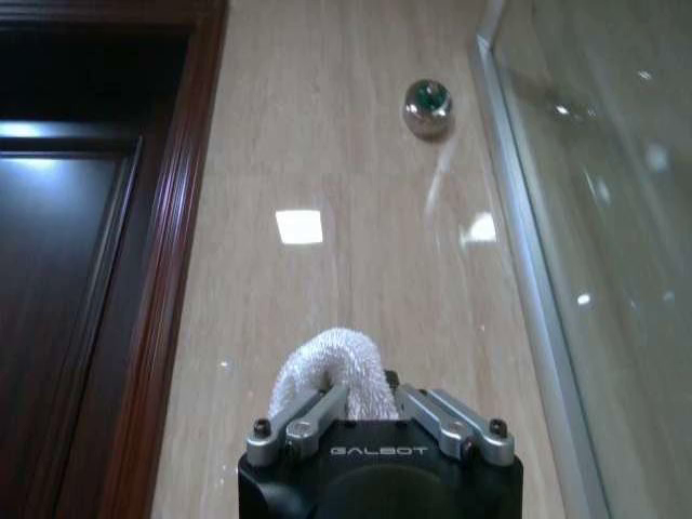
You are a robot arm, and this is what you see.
In the actual world, the surface at (519, 181) is how far from the surface at (440, 403) in centimeters? Round it. Write numbers in words.
Forty-nine centimetres
What distance is there between the surface at (165, 253) and the surface at (225, 217) in centimeters? Round it. Write numbers in words.
Ten centimetres
I wonder if the surface at (490, 397) is further away from the camera than the surface at (257, 76). Answer yes or no.
No
How far would I have to move to get from the surface at (257, 76) to the surface at (560, 454) in a straight line in centimeters? Round it. Write numbers in words.
Sixty-seven centimetres
Give the depth of the surface at (560, 454) relative to the camera. Use centimeters. Round it. Write numbers in words.
Forty-two centimetres
Give me the depth of the surface at (519, 181). Use centimeters. Round it. Write numbers in words.
Fifty-seven centimetres
how far away is the surface at (440, 403) from the camera in this shot
Use centimeters. Round it. Write numbers in words.
Sixteen centimetres
Depth of the surface at (225, 217) from the viewer in centimeters? Round it. Write numbers in words.
Fifty-six centimetres
